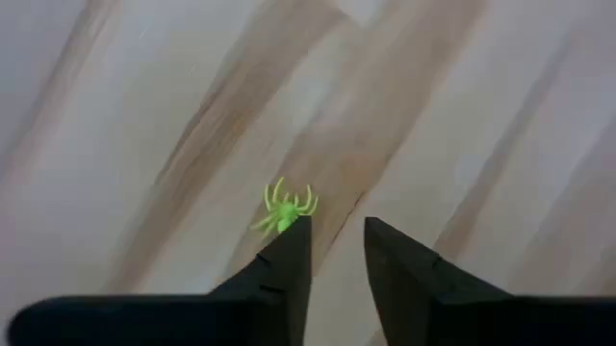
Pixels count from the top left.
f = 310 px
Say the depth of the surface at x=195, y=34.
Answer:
Roughly 0.130 meters
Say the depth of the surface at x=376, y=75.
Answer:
Roughly 0.143 meters
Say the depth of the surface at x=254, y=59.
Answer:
Roughly 0.135 meters
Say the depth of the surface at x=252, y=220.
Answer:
Roughly 0.146 meters
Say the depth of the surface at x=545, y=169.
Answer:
Roughly 0.163 meters
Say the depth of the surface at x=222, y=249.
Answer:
Roughly 0.146 meters
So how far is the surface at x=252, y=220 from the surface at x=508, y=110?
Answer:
Roughly 0.137 meters
